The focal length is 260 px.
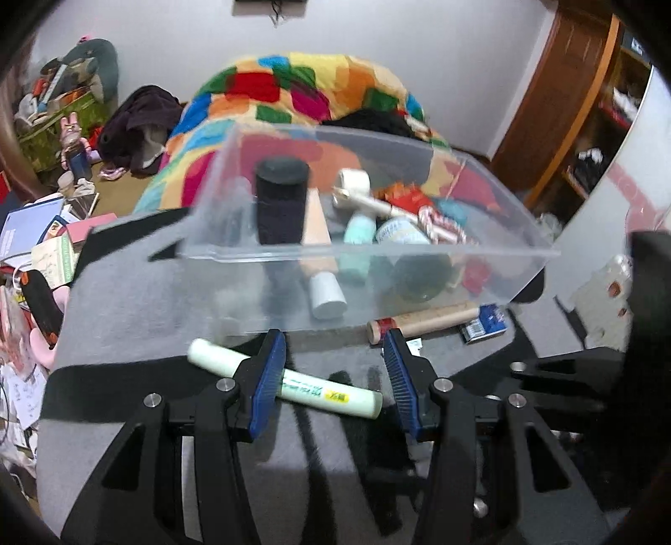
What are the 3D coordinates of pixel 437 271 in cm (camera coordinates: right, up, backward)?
(5.5, -0.1, -13.1)

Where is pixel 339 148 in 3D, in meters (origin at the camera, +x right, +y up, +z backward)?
(0.003, 0.114, -0.220)

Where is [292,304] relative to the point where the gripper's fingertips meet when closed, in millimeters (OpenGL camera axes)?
(-22, 17, 3)

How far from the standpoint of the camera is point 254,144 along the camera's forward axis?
7.91 inches

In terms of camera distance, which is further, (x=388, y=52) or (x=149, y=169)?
(x=388, y=52)

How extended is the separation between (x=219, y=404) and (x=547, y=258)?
22.5cm

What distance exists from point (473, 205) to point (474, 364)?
179mm

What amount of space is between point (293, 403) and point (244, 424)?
67 millimetres

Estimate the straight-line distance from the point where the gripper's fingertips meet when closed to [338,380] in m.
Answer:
0.030

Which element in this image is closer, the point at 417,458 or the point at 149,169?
the point at 417,458

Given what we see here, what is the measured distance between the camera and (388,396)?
136 millimetres

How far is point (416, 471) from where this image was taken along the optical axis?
10.5 centimetres

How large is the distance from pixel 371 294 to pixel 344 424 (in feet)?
0.241

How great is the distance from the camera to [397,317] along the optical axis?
0.524 feet

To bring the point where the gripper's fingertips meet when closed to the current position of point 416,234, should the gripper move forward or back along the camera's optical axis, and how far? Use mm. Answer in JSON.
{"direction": "forward", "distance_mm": 34}

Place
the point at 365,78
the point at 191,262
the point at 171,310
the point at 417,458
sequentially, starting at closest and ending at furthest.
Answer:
the point at 191,262, the point at 417,458, the point at 171,310, the point at 365,78

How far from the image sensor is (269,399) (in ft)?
0.278

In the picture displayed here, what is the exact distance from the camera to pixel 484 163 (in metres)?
2.057

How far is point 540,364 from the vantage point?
10.2 cm

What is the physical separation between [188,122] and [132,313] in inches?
24.60

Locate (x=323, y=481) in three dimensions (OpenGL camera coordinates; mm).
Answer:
(-6, -107, -97)

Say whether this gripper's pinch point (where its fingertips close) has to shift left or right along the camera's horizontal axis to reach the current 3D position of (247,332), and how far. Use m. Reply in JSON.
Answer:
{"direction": "left", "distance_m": 0.051}

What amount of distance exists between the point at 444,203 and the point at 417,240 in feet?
0.457

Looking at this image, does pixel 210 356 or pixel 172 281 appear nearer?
pixel 210 356

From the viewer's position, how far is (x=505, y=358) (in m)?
0.164

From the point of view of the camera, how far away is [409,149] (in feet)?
0.764

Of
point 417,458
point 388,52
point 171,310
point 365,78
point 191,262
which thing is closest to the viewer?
point 191,262
